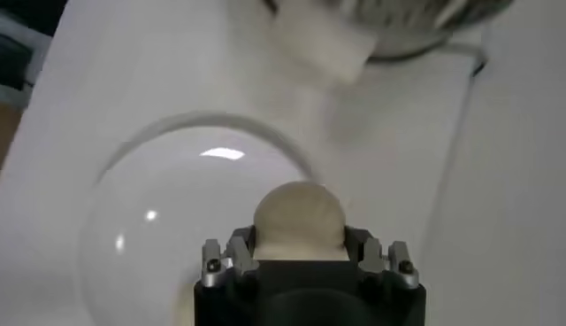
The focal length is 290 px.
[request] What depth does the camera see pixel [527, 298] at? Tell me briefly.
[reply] The range from the camera to pixel [527, 298] is 48.9 cm.
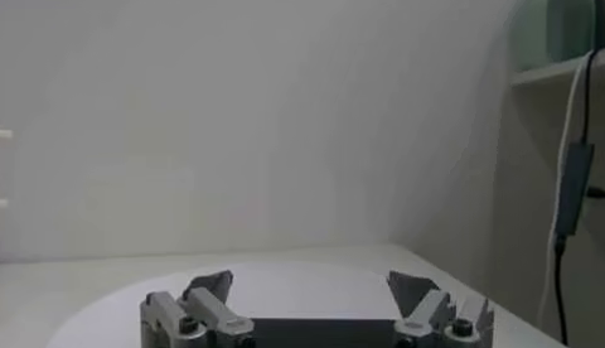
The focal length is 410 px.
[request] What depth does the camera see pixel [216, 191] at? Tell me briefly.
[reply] The range from the camera to pixel [216, 191] is 69.0 cm.
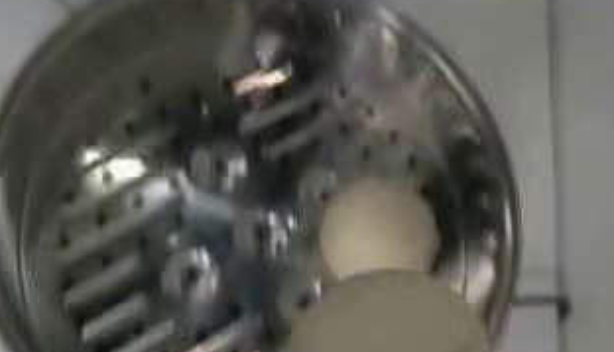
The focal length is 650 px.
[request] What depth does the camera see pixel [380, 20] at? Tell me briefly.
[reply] The range from the camera to pixel [380, 20] is 40.9 cm.
